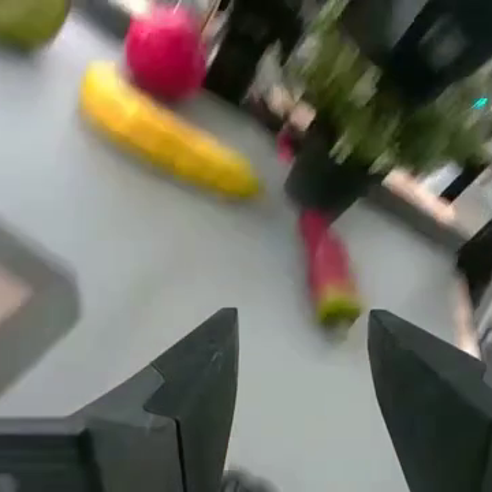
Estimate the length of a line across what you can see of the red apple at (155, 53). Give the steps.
True size ≈ 7.5 cm
Edges: (125, 53), (205, 53)
Apparent size = 205 - 125 = 80 px
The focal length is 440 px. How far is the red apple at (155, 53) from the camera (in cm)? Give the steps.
Depth = focal length * true size / apparent size = 440 * 7.5 / 80 = 41.2 cm
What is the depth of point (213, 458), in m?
0.078
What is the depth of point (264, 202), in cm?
40.2
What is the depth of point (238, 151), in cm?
44.7
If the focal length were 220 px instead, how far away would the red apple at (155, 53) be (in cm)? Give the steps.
Depth = focal length * true size / apparent size = 220 * 7.5 / 80 = 20.6 cm
